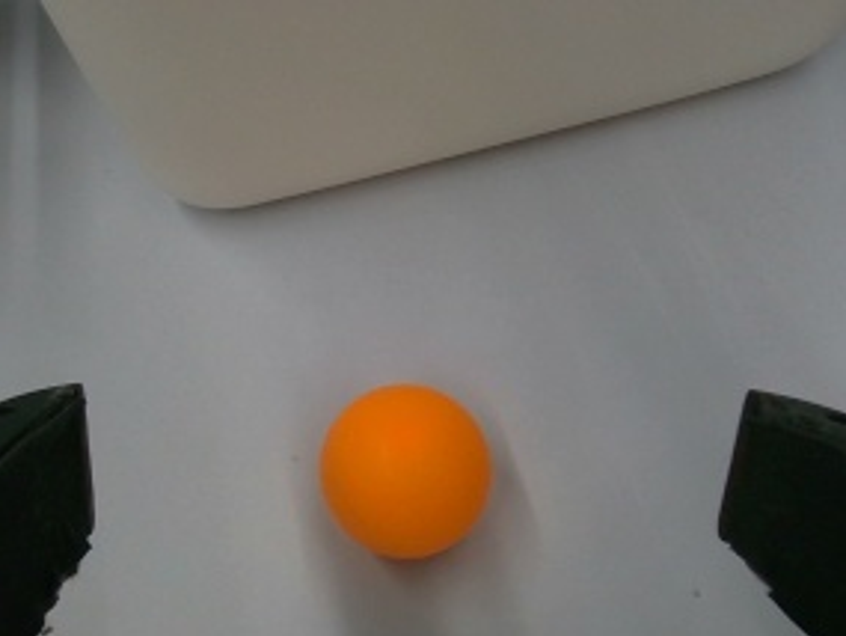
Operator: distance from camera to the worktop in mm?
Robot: 191 mm
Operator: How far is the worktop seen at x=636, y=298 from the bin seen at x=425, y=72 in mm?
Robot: 90 mm
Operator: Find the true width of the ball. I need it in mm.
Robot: 39 mm
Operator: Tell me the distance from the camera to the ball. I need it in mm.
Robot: 137 mm
